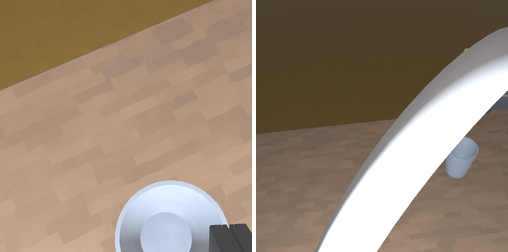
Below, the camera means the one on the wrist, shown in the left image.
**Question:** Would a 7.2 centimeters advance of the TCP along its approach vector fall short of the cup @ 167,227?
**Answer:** yep

